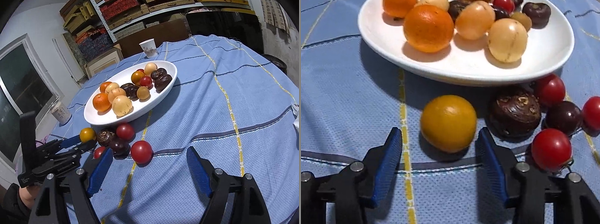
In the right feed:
Check whether the round yellow-orange fruit located at (448, 123) measures more than 19 millimetres from side to side. -> yes
Please estimate how far the blue checked tablecloth located at (323, 99) lies from the dark brown wrinkled fruit located at (514, 115). -> around 162 millimetres
If I'm looking through this camera, how far away is the dark brown wrinkled fruit located at (514, 115)? -> around 116 millimetres
